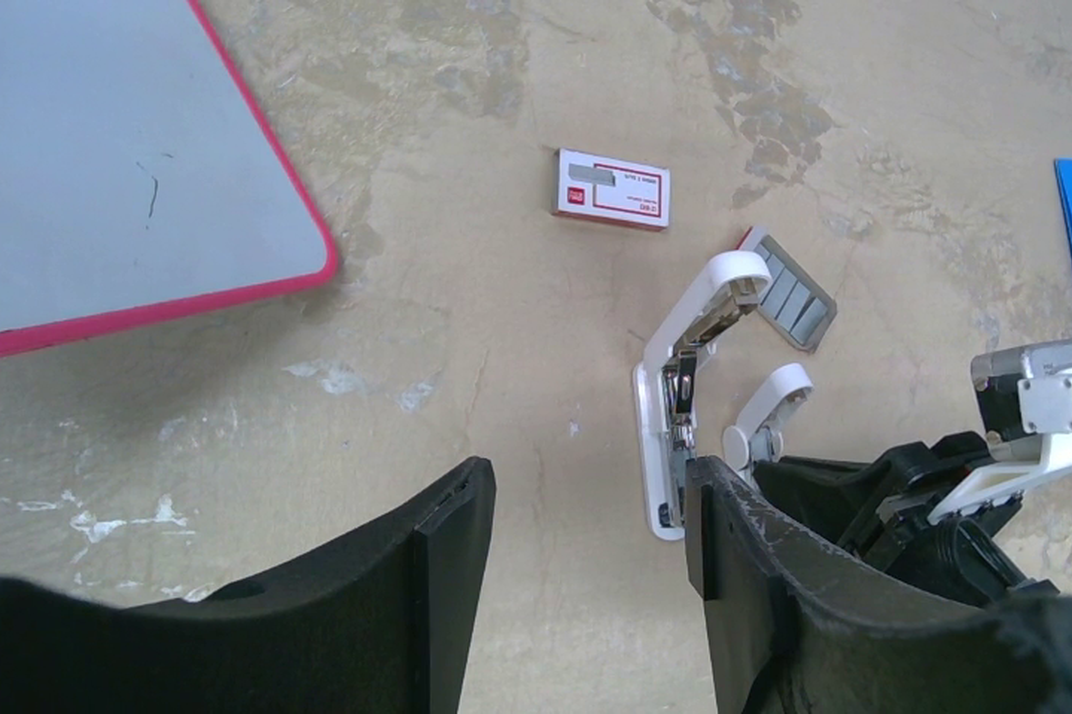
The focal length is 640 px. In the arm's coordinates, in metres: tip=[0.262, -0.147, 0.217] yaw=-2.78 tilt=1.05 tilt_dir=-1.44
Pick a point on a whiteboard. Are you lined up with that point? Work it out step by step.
Whiteboard: pixel (158, 223)
Going straight down, the gripper lands at: (463, 473)
Gap right in the picture ~ -0.124 m
Gap up in the picture ~ 0.085 m
Picture right, in the arm's axes = (cos(yaw), sin(yaw)) = (cos(-2.78), sin(-2.78)) = (-0.935, -0.354)
Picture up, in the arm's axes = (-sin(yaw), cos(yaw)) = (0.354, -0.935)
Move = gap right * picture right + gap up * picture up = -0.124 * (-0.935, -0.354) + 0.085 * (0.354, -0.935) = (0.146, -0.036) m
New position = tip + move = (0.262, -0.147) + (0.146, -0.036) = (0.408, -0.183) m
Distance to move = sqrt(0.146**2 + (-0.036)**2) = 0.150 m
Lined up (within 0.02 m)? 0.150 >= 0.02, so no
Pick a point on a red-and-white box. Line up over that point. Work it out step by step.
Red-and-white box: pixel (614, 192)
Going straight down, the gripper lands at: (463, 473)
Gap right in the picture ~ 0.073 m
Gap up in the picture ~ 0.160 m
Picture right, in the arm's axes = (cos(yaw), sin(yaw)) = (cos(-2.78), sin(-2.78)) = (-0.935, -0.354)
Picture up, in the arm's axes = (-sin(yaw), cos(yaw)) = (0.354, -0.935)
Move = gap right * picture right + gap up * picture up = 0.073 * (-0.935, -0.354) + 0.160 * (0.354, -0.935) = (-0.012, -0.175) m
New position = tip + move = (0.262, -0.147) + (-0.012, -0.175) = (0.250, -0.322) m
Distance to move = sqrt((-0.012)**2 + (-0.175)**2) = 0.175 m
Lined up to begin with (within 0.02 m)? 0.175 >= 0.02, so no
